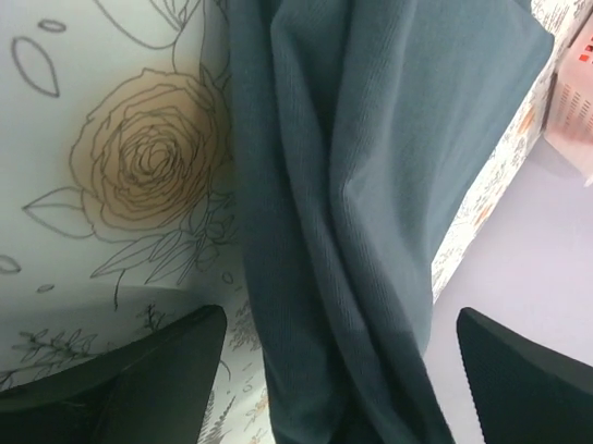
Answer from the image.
What depth would a depth sensor at the camera report for the blue cloth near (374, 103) (centimeters)?
Answer:
9.9
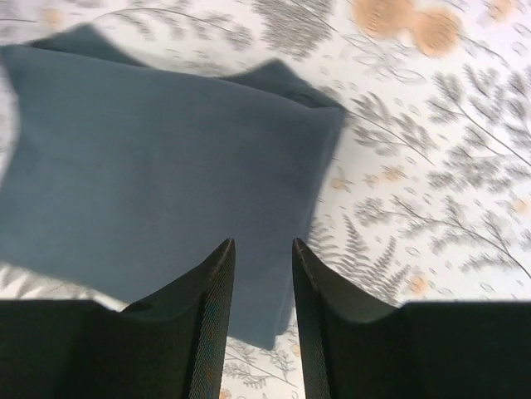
What depth would a depth sensor at the camera report for the soft slate blue-grey cotton t-shirt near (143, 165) (centimeters)?
Answer:
25.0
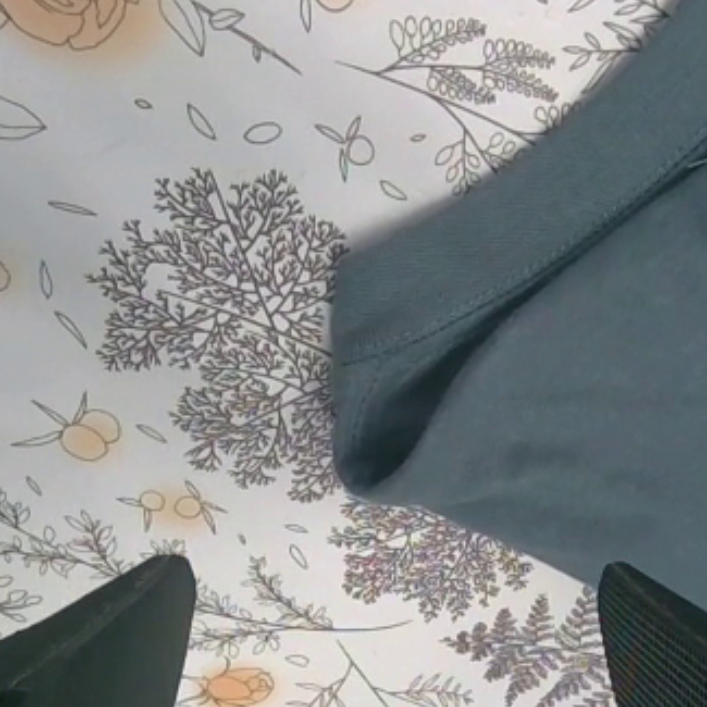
What depth would a depth sensor at the camera report for the floral cloth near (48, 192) (centimeters)?
Answer:
17.0
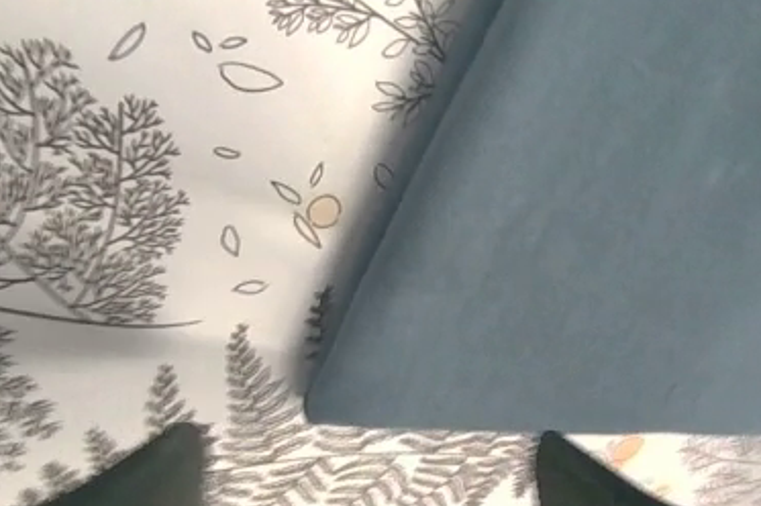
What depth would a depth sensor at the camera report for the blue cloth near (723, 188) (centimeters)?
Answer:
18.4
